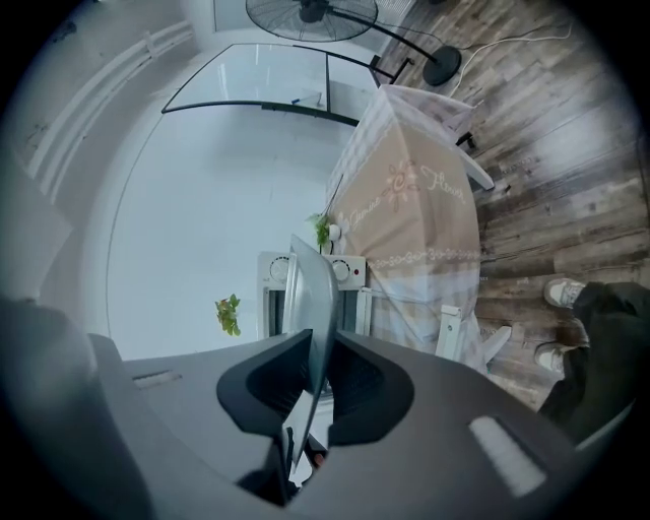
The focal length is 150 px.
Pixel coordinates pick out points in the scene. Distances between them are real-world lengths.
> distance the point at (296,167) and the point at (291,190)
I get 6.5 in.
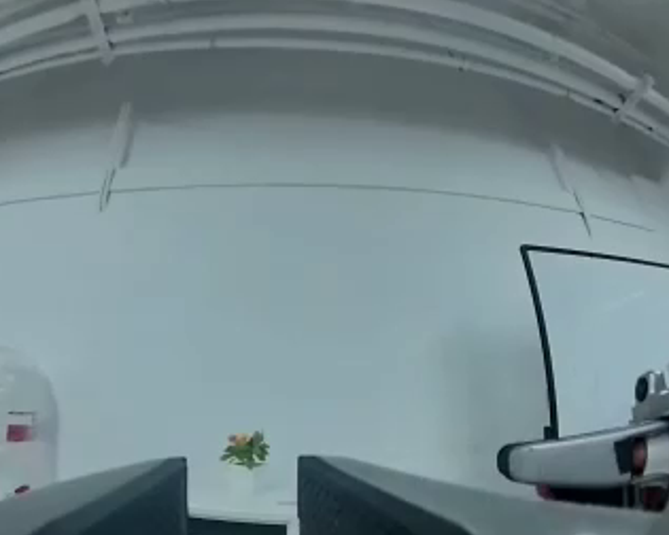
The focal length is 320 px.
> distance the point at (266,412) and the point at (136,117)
I get 61.3 in.
